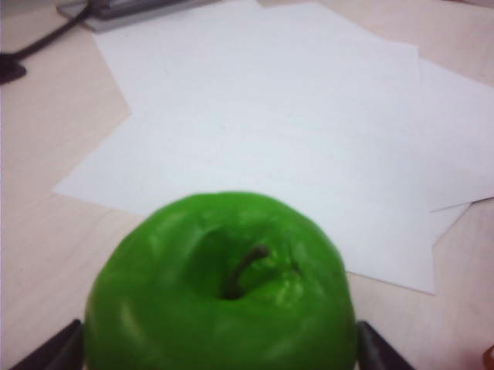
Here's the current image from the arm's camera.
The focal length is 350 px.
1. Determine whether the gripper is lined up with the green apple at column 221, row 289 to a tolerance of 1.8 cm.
yes
